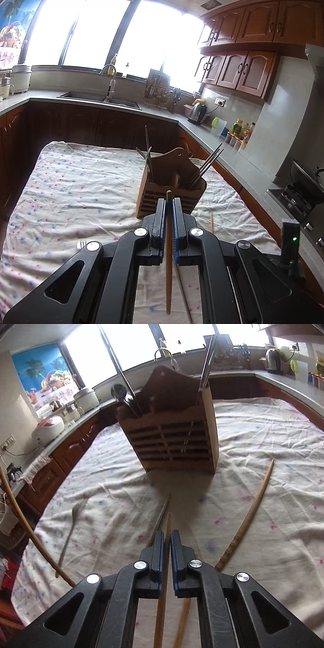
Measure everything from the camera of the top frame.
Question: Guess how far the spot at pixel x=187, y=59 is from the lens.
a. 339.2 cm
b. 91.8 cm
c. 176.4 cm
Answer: c

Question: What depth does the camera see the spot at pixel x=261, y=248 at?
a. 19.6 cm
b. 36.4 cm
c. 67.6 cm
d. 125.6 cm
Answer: b

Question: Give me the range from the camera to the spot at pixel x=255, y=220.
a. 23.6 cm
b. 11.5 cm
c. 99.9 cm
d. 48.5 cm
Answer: d

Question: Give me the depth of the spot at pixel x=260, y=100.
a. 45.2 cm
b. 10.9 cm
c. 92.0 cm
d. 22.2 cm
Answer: c

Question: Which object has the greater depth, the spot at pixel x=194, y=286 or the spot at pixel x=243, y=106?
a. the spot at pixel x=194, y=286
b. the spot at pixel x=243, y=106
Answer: b

